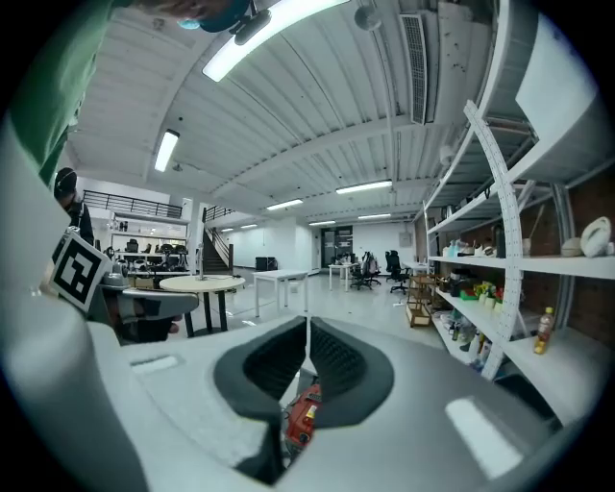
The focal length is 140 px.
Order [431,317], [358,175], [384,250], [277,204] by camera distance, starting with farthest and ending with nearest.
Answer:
[384,250] > [277,204] > [358,175] > [431,317]

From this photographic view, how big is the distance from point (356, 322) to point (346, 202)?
3.786 m

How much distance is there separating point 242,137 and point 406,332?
3.756 m

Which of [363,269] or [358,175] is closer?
[358,175]

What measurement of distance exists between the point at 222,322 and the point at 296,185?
340.7 centimetres

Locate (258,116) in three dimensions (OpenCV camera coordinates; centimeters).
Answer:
(-67.5, -175.5, 151.6)

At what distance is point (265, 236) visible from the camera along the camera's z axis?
558.0cm

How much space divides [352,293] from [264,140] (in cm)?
398.0

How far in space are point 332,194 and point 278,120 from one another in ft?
8.885

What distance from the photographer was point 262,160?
8.345ft

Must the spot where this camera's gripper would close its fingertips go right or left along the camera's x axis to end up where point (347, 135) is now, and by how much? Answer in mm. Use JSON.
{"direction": "right", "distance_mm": 555}

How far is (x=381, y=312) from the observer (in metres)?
2.328

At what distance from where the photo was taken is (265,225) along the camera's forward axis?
558.0 cm

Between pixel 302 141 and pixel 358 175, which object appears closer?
pixel 302 141

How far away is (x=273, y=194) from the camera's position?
4.119 metres

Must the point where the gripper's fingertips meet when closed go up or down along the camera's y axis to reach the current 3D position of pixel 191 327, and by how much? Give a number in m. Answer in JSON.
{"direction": "down", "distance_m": 0.862}

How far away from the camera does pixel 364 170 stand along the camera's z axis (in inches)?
110.89

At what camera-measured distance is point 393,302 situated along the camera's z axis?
2.792 metres

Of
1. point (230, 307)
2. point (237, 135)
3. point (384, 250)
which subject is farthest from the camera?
point (384, 250)

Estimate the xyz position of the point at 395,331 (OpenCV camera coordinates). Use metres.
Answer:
(1.197, 1.180, 1.642)

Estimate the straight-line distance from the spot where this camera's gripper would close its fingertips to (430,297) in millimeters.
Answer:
2485

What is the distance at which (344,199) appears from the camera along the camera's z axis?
174.25 inches

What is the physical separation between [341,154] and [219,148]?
2.201 meters

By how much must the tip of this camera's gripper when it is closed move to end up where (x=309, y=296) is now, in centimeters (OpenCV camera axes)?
(4.1, 124.8, 345.6)

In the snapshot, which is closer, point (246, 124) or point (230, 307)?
point (246, 124)

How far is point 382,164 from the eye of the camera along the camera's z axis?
8.307 ft

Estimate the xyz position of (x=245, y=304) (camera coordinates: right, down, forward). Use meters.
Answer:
(-1.336, 1.243, 2.793)
